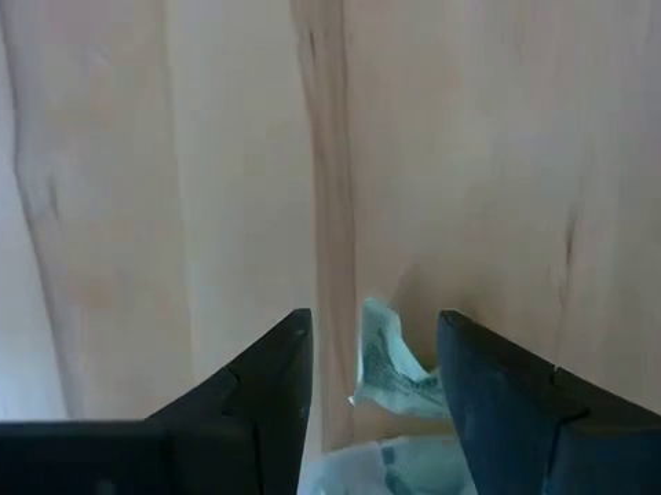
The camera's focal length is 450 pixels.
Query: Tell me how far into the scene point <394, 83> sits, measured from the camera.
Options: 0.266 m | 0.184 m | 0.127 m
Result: 0.127 m
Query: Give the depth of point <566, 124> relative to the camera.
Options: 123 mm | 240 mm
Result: 123 mm
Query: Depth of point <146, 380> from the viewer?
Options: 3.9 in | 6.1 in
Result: 6.1 in
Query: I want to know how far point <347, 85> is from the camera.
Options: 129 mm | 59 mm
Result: 129 mm
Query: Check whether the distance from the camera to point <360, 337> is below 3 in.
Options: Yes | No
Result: No
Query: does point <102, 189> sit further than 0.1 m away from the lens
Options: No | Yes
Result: Yes
